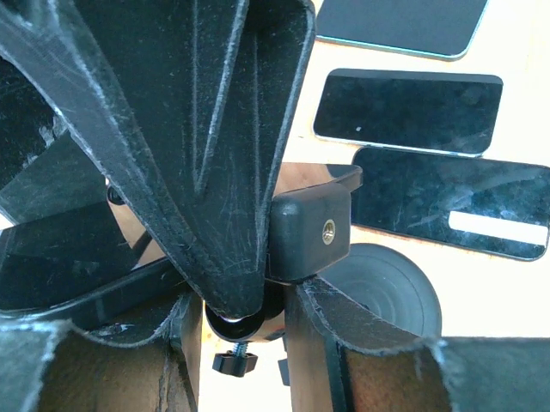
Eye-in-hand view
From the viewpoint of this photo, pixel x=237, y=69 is 8.3 centimeters away.
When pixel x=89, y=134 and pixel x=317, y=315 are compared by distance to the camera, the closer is pixel x=89, y=134.
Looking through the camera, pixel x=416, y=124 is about 31.7 centimeters away.
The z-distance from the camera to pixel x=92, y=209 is 12.0 centimeters.
